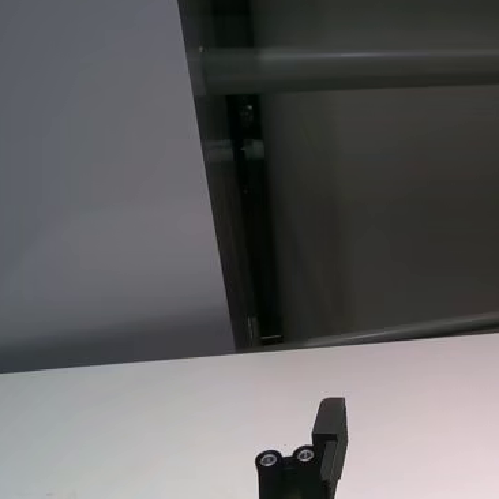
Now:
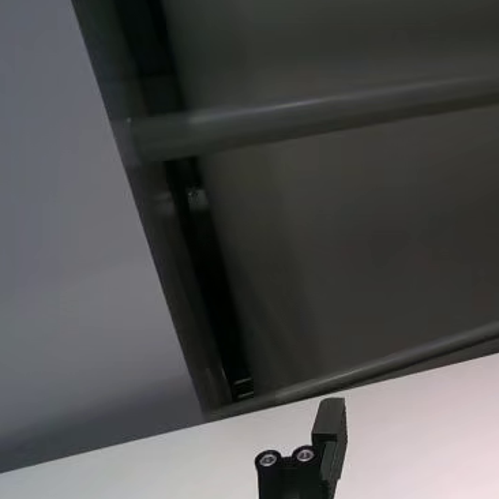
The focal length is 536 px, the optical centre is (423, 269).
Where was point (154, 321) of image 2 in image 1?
[201, 248]
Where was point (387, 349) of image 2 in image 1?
[419, 318]
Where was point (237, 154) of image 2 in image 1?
[298, 103]
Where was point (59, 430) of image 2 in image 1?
[100, 340]
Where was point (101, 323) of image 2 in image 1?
[151, 243]
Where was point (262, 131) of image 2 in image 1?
[327, 78]
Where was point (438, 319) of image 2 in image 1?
[473, 296]
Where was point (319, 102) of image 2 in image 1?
[388, 56]
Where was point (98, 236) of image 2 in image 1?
[159, 156]
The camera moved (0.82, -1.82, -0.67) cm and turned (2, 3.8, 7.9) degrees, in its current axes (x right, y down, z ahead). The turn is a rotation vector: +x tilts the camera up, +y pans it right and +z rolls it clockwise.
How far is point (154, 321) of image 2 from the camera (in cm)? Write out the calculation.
In image 1: (201, 248)
Lens distortion: small
Without the rotation = (201, 248) rotated by (-2, -3.8, -7.9) degrees = (159, 300)
Shift in y = 300 - 321 = -21 px
Pixels from centre = 300 - 269 = 31 px
Depth = (focal length * move down - pixels from centre * move ahead) / shift = (536 * (-1.82) - 31 * (-0.67)) / (-21) = (-975.52 - (-20.77)) / (-21) = -954.75 / (-21) = 45.5 cm
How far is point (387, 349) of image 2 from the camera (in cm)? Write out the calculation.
In image 1: (419, 318)
Lens distortion: small
Without the rotation = (419, 318) rotated by (-2, -3.8, -7.9) degrees = (392, 340)
Shift in y = 340 - 349 = -9 px, too small to triangulate
Depth by eye ≈ 95.8 cm
